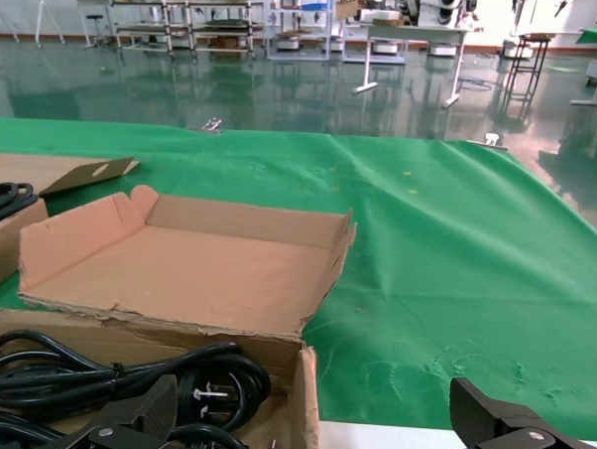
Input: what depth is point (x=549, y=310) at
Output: 343 millimetres
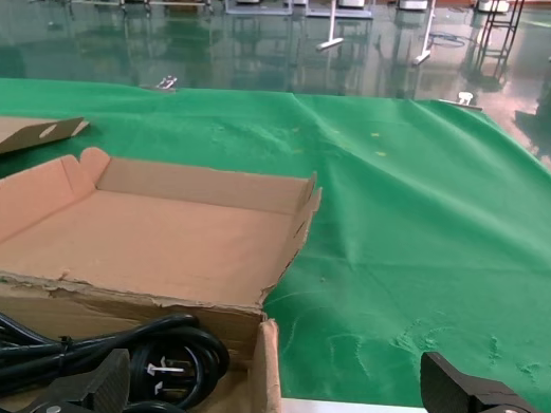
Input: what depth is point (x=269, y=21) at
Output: 4023 millimetres
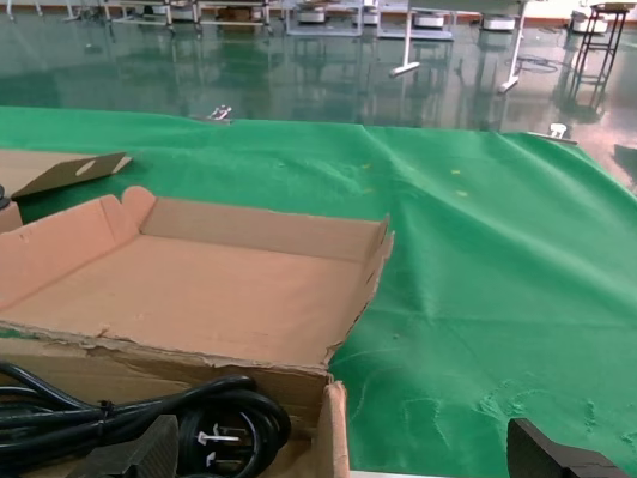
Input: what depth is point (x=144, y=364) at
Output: 282 millimetres
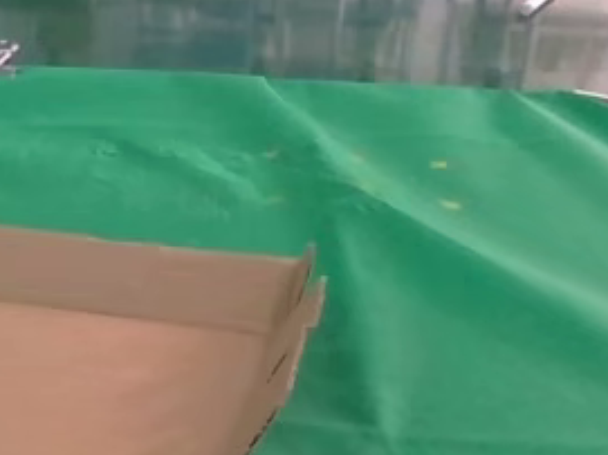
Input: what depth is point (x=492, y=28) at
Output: 3157 millimetres
